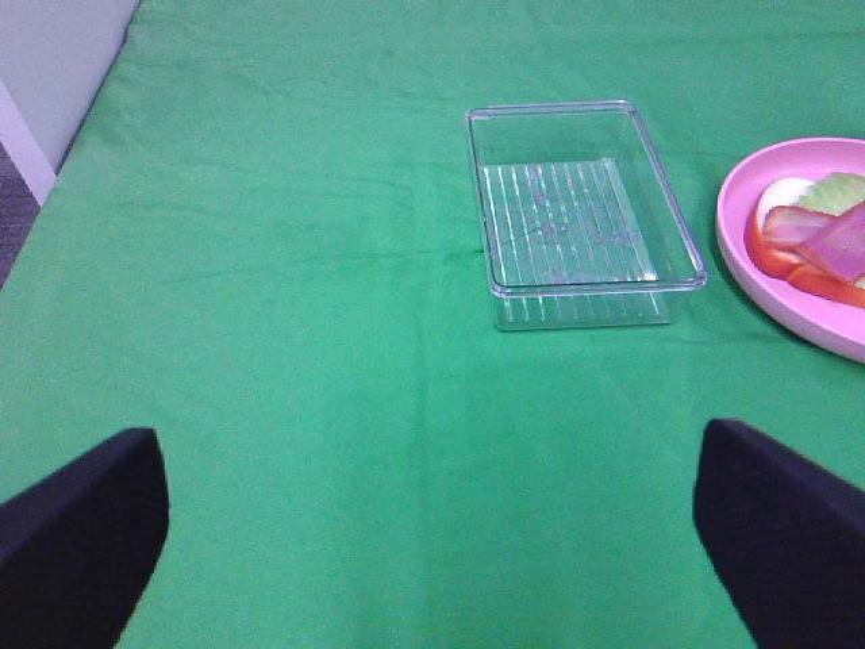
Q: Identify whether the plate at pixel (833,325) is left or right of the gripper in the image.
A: Right, no doubt.
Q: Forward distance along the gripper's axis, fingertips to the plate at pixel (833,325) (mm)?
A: I'd say 297 millimetres.
